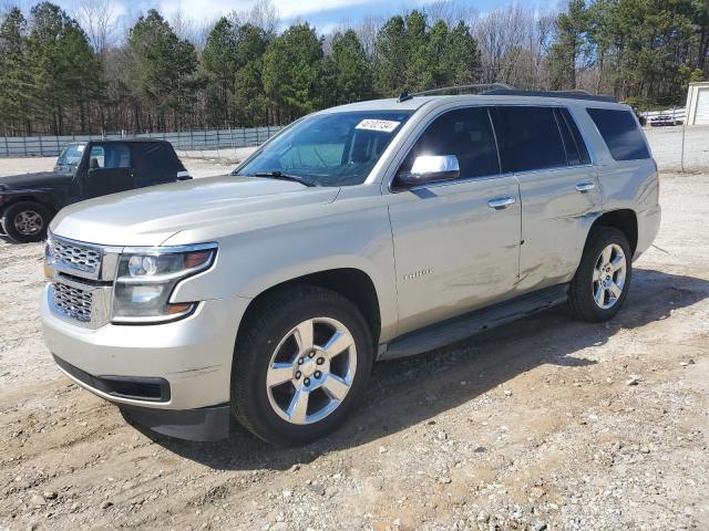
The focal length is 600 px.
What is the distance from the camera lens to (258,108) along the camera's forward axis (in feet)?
225

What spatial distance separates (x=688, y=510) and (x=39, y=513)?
3.06 meters

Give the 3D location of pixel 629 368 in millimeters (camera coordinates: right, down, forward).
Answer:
(2007, 755, 4363)

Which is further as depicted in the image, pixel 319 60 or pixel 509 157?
pixel 319 60

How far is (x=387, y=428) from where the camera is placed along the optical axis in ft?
11.8

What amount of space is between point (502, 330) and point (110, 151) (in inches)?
326

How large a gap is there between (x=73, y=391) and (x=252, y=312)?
6.38ft

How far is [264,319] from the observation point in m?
3.04

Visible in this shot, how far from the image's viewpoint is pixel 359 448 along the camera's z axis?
133 inches

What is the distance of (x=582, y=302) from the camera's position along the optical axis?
16.8 feet

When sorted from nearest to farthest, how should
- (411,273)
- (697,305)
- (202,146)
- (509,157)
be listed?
(411,273)
(509,157)
(697,305)
(202,146)

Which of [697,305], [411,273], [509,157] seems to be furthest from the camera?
[697,305]

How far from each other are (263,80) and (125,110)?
20.4 metres

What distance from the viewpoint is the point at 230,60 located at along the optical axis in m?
69.9

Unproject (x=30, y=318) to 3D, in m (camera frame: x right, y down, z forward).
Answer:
(-3.24, 0.53, 5.98)

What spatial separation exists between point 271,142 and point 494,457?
2.94 metres

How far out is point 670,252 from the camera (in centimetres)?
806

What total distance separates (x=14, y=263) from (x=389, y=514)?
26.1 ft

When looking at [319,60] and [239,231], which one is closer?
[239,231]

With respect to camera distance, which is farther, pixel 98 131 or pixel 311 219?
pixel 98 131

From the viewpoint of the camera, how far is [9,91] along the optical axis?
60.7 metres

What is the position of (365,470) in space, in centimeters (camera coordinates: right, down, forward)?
(6, 109, 316)

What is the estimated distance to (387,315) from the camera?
3.61 meters
